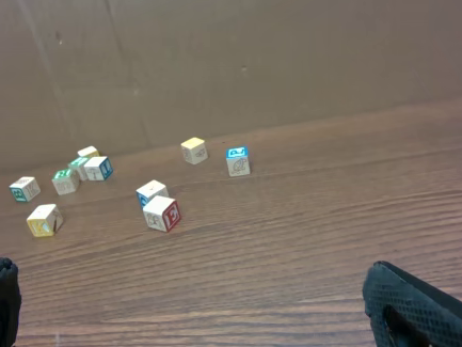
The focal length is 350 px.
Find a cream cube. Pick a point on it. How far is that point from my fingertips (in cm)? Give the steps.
Where the fingertips would meet: pixel (198, 280), depth: about 9.5 cm
Cream cube: pixel (45, 219), depth: about 45.2 cm
Ahead = object depth - fingertip depth = 45.2 - 9.5 = 35.7 cm
Right of the fingertips: about -20.2 cm
Down from the fingertips: about 5.2 cm
Straight-line distance = sqrt(ahead^2 + right^2 + down^2) = sqrt(35.7^2 + (-20.2)^2 + 5.2^2) = 41.3 cm
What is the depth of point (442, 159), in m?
0.43
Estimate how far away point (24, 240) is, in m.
0.47
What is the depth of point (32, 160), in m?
0.69
